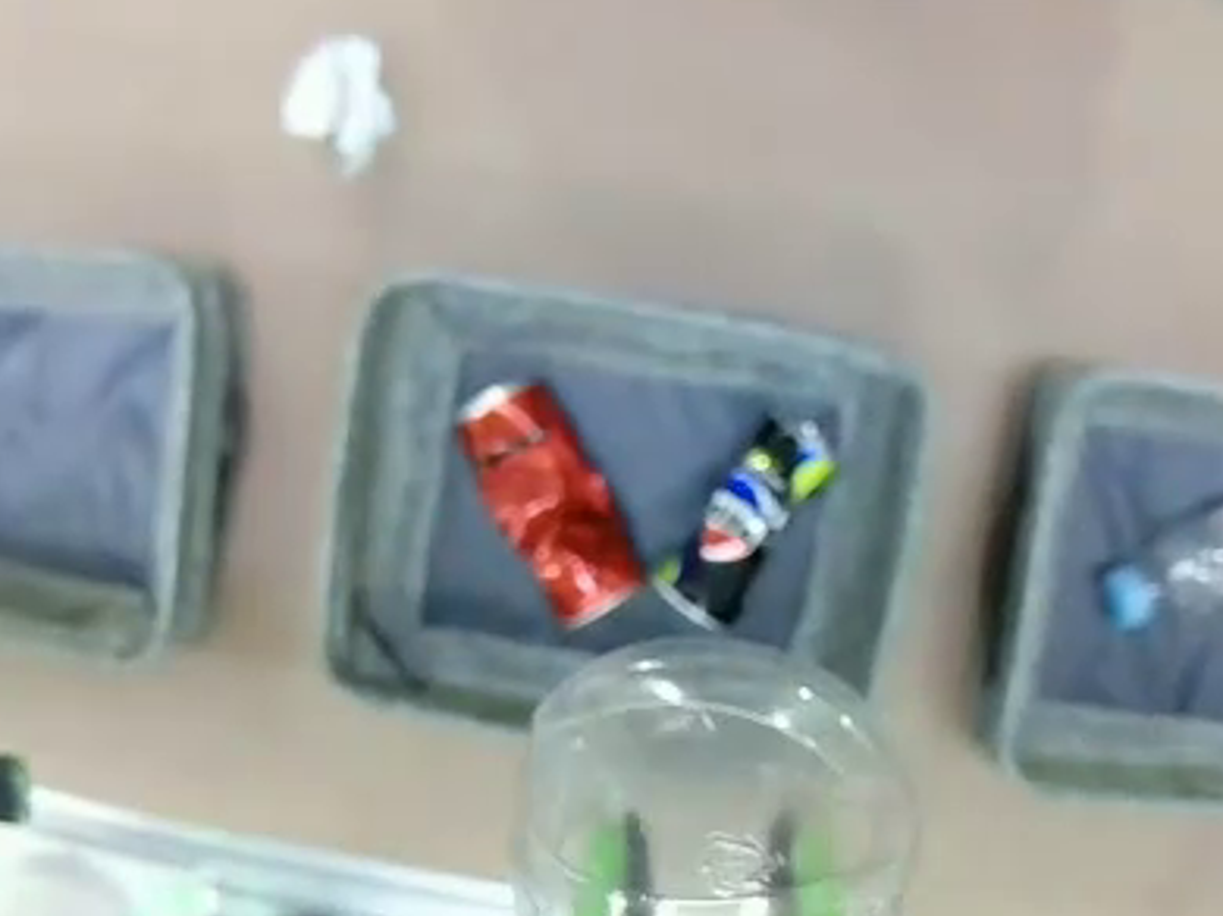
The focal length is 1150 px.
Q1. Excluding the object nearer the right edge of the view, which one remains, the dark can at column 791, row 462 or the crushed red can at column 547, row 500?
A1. the crushed red can

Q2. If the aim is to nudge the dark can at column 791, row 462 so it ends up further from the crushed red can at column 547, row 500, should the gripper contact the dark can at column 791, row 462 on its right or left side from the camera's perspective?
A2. left

